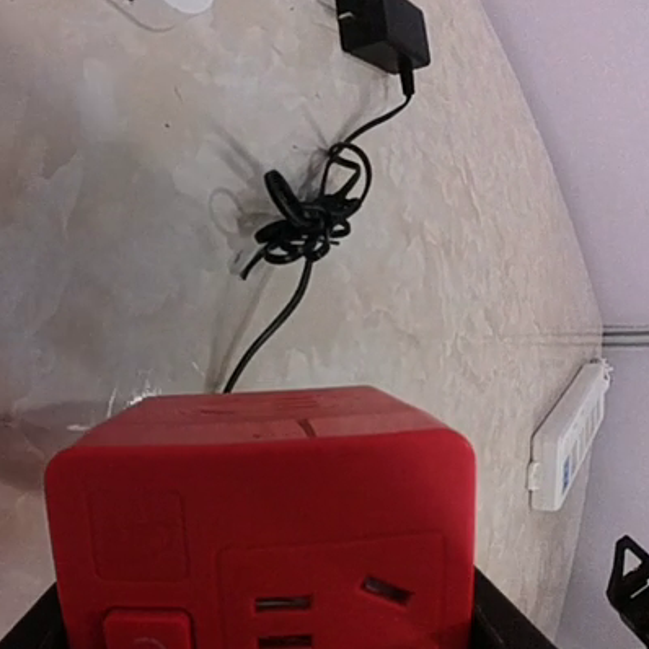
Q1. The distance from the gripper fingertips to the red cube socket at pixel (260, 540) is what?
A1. 0.034 metres

